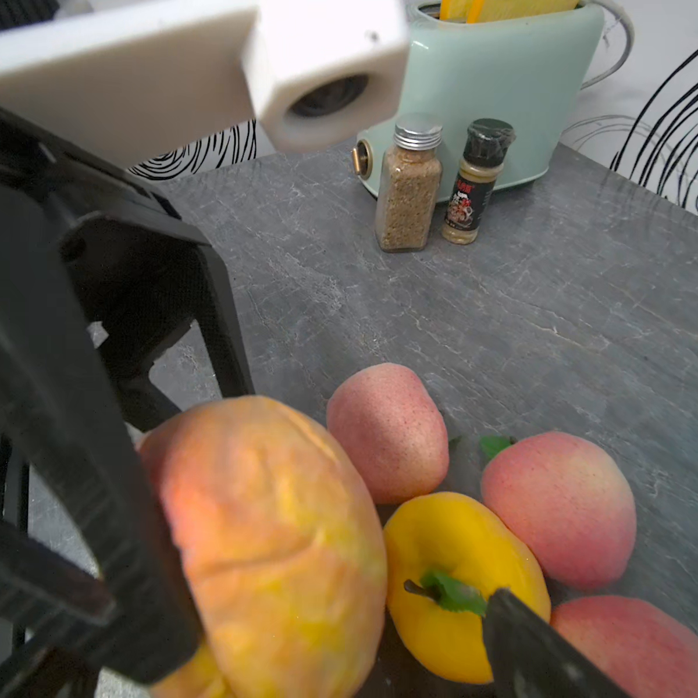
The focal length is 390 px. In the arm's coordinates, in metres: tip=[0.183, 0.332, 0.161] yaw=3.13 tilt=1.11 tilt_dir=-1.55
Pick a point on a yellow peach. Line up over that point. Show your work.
Yellow peach: pixel (456, 562)
Spot straight below the gripper: (298, 569)
Error right in the picture ≈ 0.067 m
Error up in the picture ≈ 0.017 m
Picture right, in the arm's axes = (cos(yaw), sin(yaw)) = (cos(3.13), sin(3.13)) = (-1.000, 0.012)
Picture up, in the arm's axes = (-sin(yaw), cos(yaw)) = (-0.012, -1.000)
Move = error right × picture right + error up × picture up = 0.067 × (-1.000, 0.012) + 0.017 × (-0.012, -1.000) = (-0.067, -0.016) m
Target = tip + move = (0.183, 0.332) + (-0.067, -0.016) = (0.116, 0.316) m
Length of the move = √((-0.067)² + (-0.016)²) = 0.069 m
Lined up before moving (within 0.02 m)? 0.069 ≥ 0.02, so no
